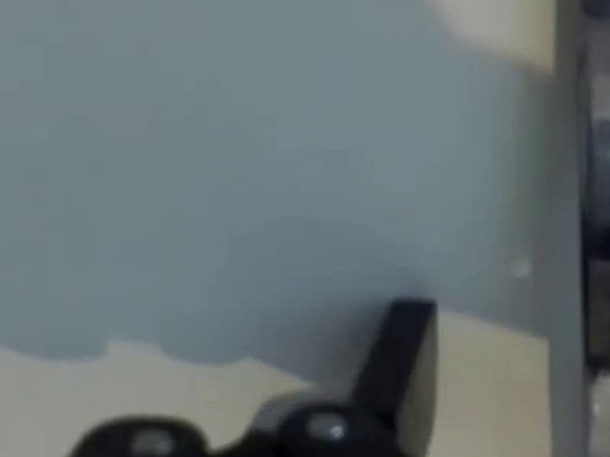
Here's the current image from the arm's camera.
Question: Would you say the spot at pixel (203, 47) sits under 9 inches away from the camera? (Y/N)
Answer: Y

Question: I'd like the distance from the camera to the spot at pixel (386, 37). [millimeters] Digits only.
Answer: 151

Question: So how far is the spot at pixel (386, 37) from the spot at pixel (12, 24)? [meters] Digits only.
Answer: 0.052

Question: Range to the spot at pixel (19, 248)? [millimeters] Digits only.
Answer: 164

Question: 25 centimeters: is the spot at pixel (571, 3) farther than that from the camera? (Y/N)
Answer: N

